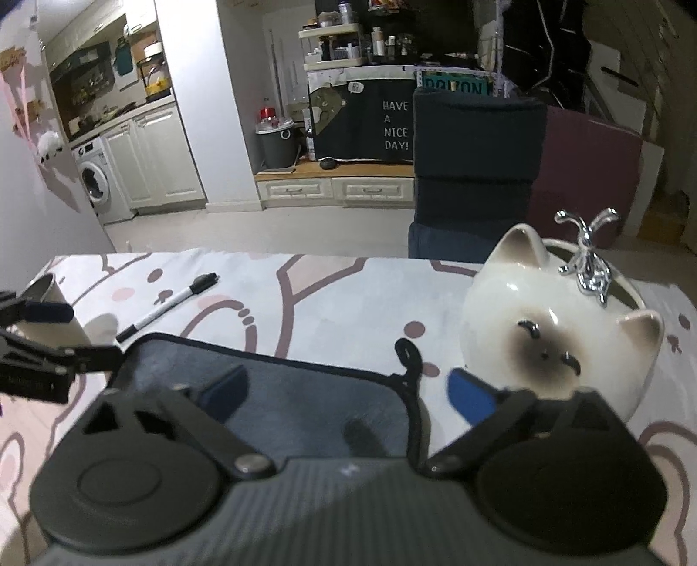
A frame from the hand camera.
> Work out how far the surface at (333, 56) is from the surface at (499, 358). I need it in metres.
1.831 m
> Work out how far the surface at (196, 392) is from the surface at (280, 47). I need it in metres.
2.341 m
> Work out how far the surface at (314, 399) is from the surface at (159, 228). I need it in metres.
2.454 m
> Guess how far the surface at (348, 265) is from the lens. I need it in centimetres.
36.7 cm
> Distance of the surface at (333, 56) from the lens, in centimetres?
142.3 cm
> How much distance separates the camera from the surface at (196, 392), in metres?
0.095 m
